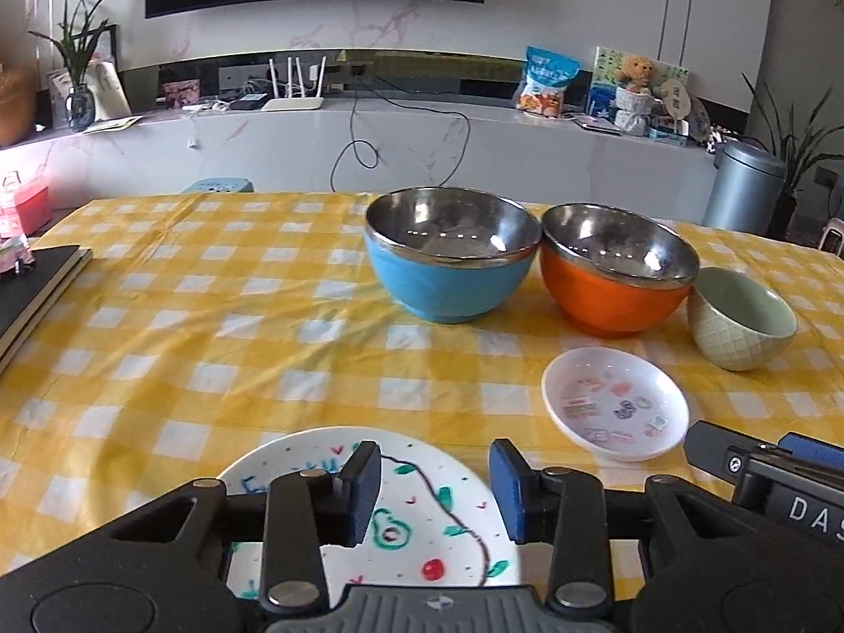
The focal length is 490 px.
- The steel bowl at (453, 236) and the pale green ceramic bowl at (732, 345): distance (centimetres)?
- 22.6 cm.
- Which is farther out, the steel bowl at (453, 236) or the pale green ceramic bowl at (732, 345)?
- The steel bowl.
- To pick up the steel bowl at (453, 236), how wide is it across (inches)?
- 4.3 in.
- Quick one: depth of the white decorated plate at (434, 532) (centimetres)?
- 20.5 cm.
